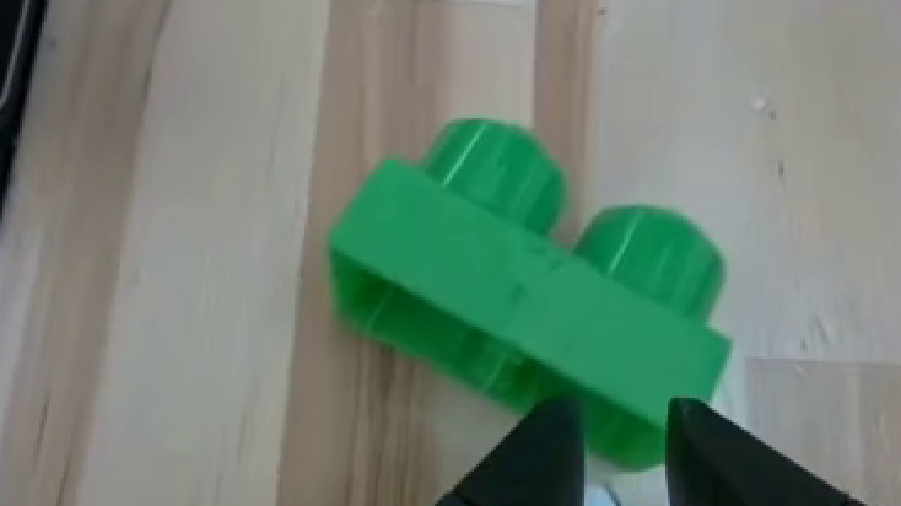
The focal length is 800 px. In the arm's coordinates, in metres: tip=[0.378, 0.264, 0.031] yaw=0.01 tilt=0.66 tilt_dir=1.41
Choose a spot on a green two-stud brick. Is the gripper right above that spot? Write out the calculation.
Green two-stud brick: at (529, 300)
Where the gripper would land: (609, 438)
Offset right in the picture ≈ -0.013 m
Offset up in the picture ≈ 0.020 m
Picture right, in the arm's axes = (cos(yaw), sin(yaw)) = (cos(0.01), sin(0.01)) = (1.000, 0.010)
Picture up, in the arm's axes = (-sin(yaw), cos(yaw)) = (-0.010, 1.000)
Move = offset right · picture right + offset up · picture up = -0.013 · (1.000, 0.010) + 0.020 · (-0.010, 1.000) = (-0.013, 0.020) m
Target = tip + move = (0.378, 0.264) + (-0.013, 0.020) = (0.365, 0.284) m
Length of the move = √((-0.013)² + 0.020²) = 0.024 m
Lined up (within 0.02 m)? 0.024 ≥ 0.02, so no
